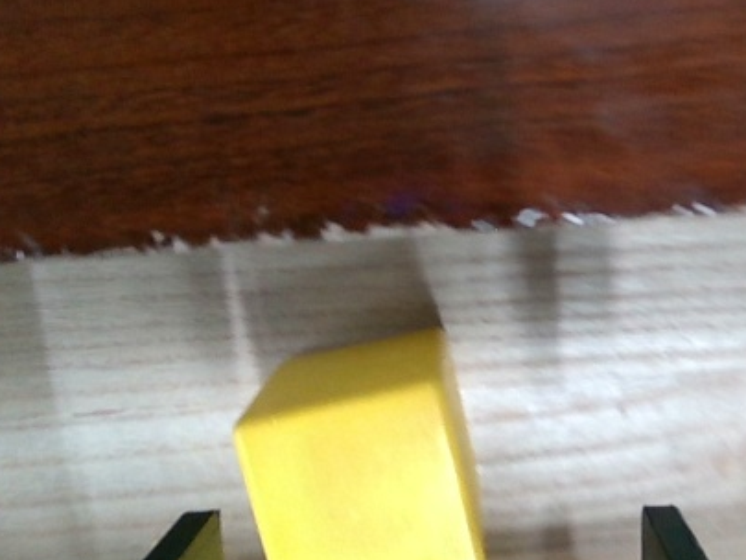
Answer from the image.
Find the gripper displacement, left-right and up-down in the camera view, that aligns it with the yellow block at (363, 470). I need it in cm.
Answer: Left: 1.5cm, up: 1.3cm.
